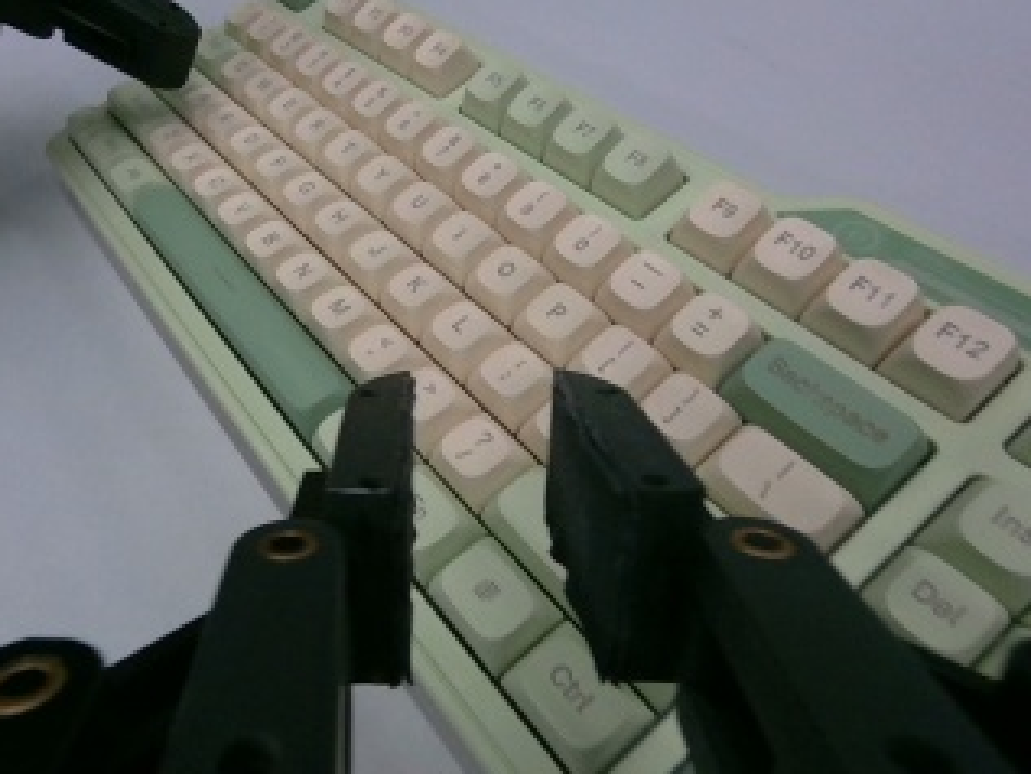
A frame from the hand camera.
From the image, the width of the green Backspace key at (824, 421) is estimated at 18 millimetres.
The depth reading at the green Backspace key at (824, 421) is 138 millimetres.
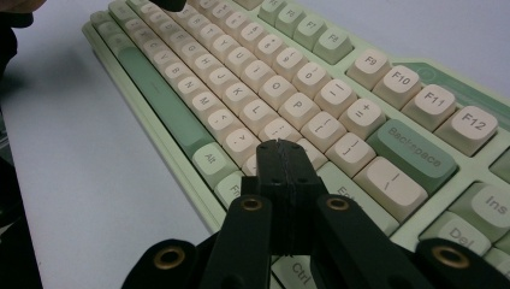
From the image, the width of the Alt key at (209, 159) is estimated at 16 millimetres.
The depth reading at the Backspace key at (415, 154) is 118 millimetres.
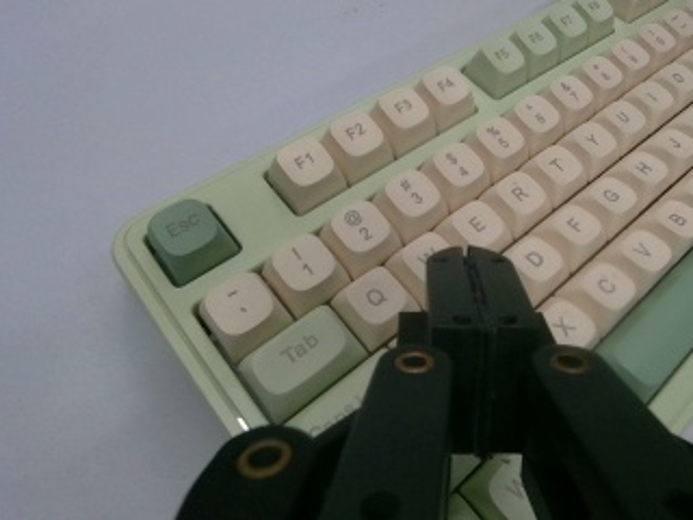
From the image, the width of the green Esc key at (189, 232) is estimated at 18 millimetres.
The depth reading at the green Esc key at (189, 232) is 123 millimetres.
